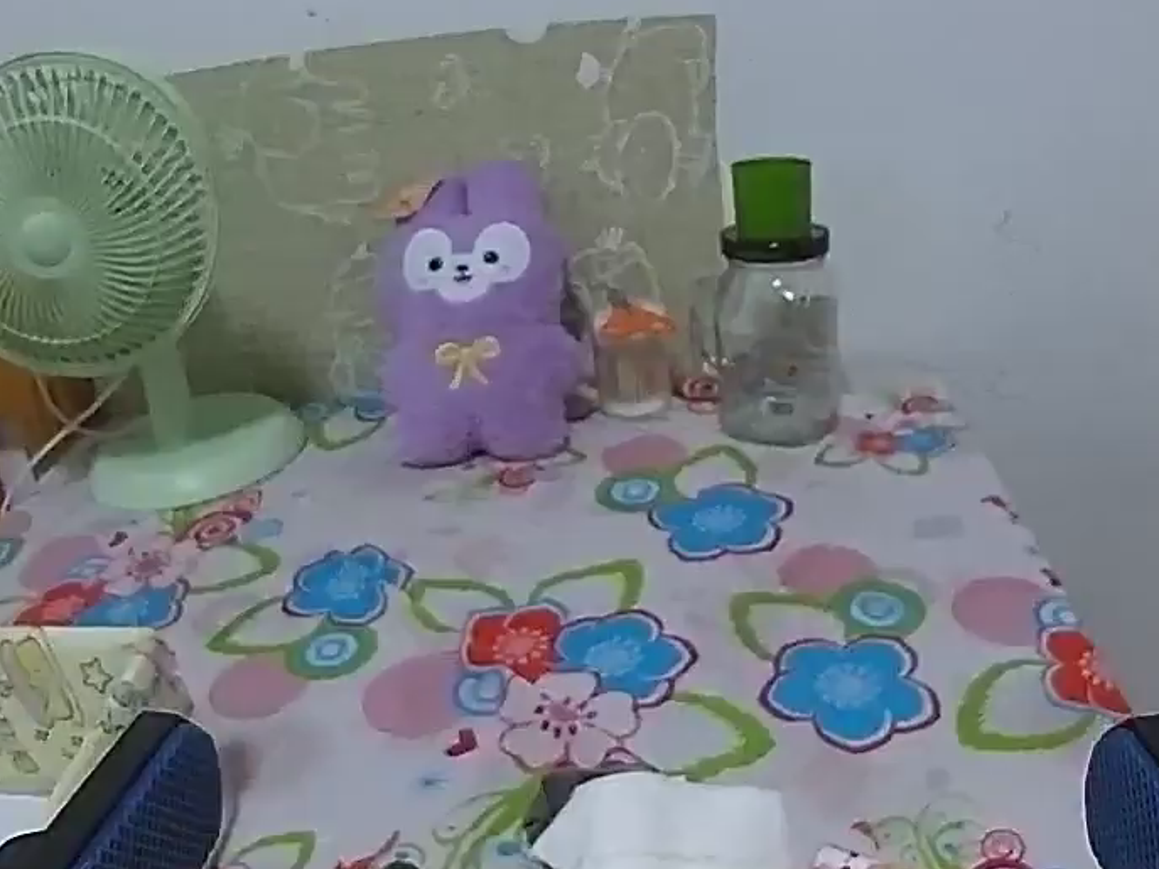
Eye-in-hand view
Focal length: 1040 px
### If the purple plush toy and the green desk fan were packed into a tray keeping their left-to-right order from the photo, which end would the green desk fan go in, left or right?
Left.

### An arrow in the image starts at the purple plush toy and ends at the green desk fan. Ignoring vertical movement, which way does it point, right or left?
Left.

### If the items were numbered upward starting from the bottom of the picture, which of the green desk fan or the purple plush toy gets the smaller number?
The purple plush toy.

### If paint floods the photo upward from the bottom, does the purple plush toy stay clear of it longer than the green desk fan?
No.

